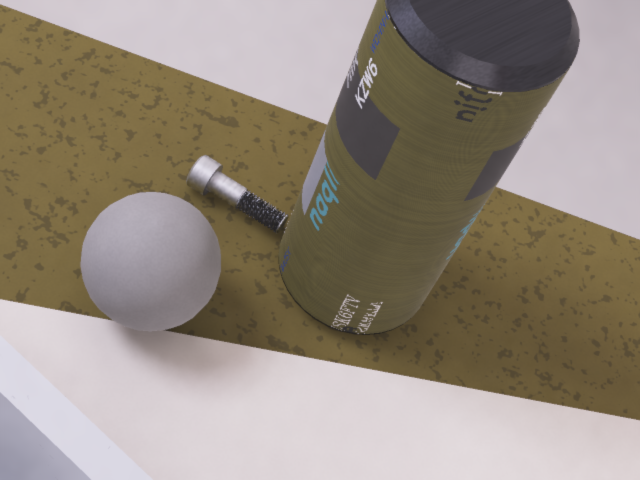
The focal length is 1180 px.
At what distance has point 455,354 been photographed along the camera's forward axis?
1.313 ft

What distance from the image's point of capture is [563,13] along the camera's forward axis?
0.999 ft

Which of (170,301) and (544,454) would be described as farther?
(544,454)

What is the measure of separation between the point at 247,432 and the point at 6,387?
0.351 ft

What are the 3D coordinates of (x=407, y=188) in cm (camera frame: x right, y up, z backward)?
(2.4, 1.4, -32.5)

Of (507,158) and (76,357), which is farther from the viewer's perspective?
(76,357)

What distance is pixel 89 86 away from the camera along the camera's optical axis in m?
0.425

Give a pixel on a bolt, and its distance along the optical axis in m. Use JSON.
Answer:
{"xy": [233, 193], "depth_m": 0.403}

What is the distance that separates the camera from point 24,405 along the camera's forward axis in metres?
0.271

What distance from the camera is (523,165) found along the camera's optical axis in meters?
1.359

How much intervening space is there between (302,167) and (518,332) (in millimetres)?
97

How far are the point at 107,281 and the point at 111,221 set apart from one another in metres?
0.018

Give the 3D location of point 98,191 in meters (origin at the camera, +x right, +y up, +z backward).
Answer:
(-0.075, 0.016, -0.401)

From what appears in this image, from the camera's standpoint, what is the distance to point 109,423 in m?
0.354

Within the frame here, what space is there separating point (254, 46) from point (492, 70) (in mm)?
1091

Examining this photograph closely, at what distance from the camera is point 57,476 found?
0.279 m

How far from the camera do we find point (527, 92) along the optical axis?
0.293m

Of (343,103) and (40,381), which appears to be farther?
(343,103)
